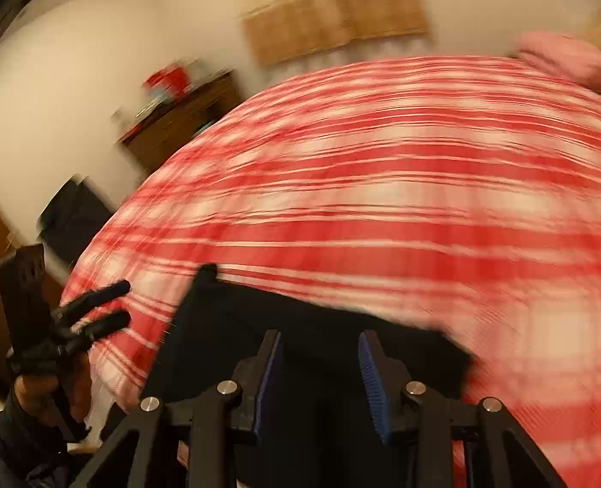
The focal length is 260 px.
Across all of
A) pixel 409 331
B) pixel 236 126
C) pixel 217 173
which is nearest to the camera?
pixel 409 331

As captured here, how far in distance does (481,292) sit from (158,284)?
380 mm

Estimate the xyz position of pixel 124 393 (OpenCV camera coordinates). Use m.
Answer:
(-0.238, 0.188, 0.249)

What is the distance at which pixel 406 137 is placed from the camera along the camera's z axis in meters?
0.36

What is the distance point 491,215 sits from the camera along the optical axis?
20.5 cm

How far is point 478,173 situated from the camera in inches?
9.94

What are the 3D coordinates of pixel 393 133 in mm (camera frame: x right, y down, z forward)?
(146, -182, 383)

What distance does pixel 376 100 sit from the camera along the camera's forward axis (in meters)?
0.53

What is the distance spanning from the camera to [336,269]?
0.762ft

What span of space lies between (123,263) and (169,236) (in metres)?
0.12

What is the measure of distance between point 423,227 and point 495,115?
0.34 m

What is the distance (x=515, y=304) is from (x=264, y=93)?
1.32 m

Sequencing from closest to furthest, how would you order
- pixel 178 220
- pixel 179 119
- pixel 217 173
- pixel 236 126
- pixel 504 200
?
pixel 504 200
pixel 178 220
pixel 217 173
pixel 236 126
pixel 179 119

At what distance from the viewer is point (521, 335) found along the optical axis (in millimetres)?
118

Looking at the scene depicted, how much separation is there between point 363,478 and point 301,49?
94.86 inches

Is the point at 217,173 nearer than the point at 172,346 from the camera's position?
No

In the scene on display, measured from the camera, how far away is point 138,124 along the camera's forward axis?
1.66 m

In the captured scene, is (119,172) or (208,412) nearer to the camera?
(208,412)

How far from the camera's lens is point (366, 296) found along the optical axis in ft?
0.66

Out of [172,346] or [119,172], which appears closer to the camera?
[172,346]

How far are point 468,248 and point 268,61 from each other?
7.965ft

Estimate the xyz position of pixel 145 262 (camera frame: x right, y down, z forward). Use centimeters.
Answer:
(-26.5, 2.6, 39.3)

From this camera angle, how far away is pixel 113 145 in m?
1.75
